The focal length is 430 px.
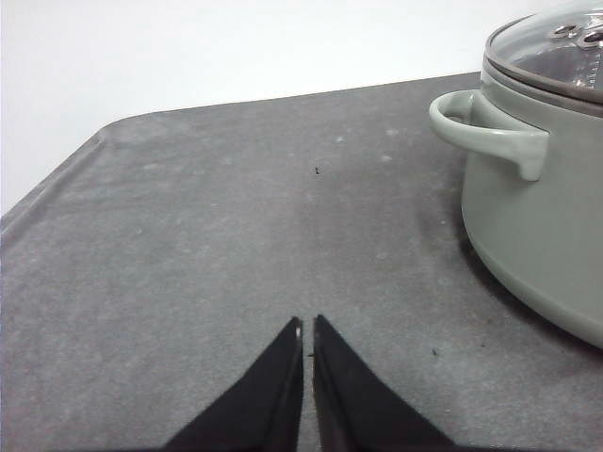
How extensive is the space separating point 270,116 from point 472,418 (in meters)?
0.53

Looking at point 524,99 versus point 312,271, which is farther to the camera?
point 312,271

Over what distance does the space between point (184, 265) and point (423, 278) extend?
19.4cm

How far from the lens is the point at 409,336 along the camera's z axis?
0.875ft

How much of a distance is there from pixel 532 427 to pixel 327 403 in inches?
6.65

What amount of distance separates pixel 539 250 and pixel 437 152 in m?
0.27

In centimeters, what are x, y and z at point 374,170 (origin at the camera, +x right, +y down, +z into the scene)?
(6.5, -5.8, 45.7)

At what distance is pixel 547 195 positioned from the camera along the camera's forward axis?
207 mm

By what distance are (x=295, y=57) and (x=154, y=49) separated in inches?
8.81

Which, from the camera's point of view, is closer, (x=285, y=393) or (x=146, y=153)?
(x=285, y=393)

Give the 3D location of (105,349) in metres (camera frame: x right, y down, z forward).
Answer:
(-0.139, 0.084, 0.289)

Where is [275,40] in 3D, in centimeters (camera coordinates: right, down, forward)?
(-6.0, -29.0, 67.4)

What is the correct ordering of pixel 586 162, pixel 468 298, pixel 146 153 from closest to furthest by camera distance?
1. pixel 586 162
2. pixel 468 298
3. pixel 146 153

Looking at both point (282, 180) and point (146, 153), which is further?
point (146, 153)

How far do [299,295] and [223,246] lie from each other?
0.10 meters

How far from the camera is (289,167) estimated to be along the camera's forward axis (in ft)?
1.62

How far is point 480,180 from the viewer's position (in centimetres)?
26.3

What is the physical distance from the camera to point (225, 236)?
0.39 m

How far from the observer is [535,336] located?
25.4cm

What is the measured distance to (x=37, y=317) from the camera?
1.066ft

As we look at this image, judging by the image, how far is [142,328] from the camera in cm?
30.3

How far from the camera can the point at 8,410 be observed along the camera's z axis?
10.14 inches

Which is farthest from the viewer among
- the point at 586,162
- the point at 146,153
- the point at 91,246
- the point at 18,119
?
the point at 18,119
